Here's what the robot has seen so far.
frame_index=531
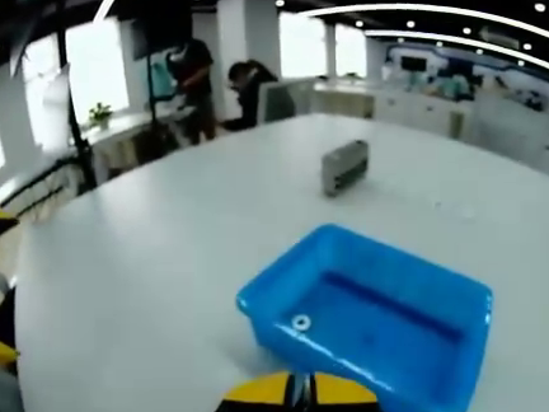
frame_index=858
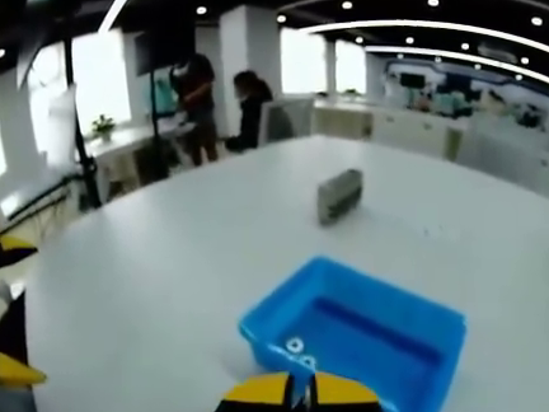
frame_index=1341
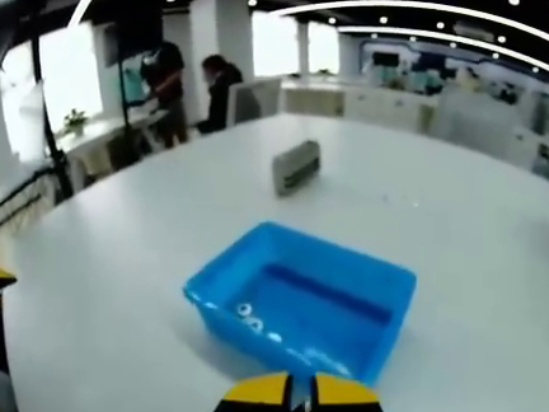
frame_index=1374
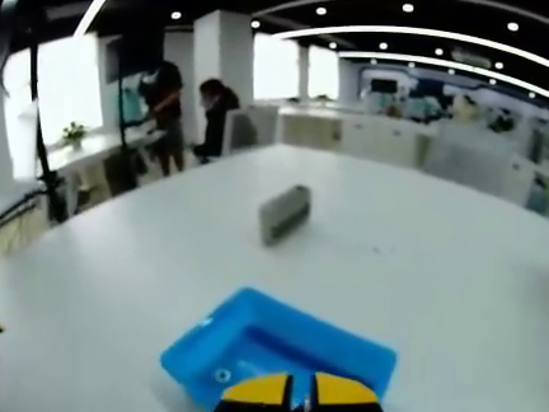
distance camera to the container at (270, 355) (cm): 24.3
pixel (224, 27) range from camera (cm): 325.1
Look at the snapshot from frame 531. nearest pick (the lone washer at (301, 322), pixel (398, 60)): lone washer at (301, 322)
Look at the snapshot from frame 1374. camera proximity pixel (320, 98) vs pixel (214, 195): pixel (214, 195)
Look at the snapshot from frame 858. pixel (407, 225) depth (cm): 42.9
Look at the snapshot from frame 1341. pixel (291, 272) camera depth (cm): 28.4
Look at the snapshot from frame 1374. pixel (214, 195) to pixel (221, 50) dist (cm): 359.7
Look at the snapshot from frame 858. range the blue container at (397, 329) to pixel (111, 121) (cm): 324.6
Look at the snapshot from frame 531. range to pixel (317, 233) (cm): 24.3
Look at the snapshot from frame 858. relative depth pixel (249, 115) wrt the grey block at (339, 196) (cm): 131.9
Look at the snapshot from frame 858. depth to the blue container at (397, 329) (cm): 22.7
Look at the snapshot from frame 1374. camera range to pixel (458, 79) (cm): 415.2
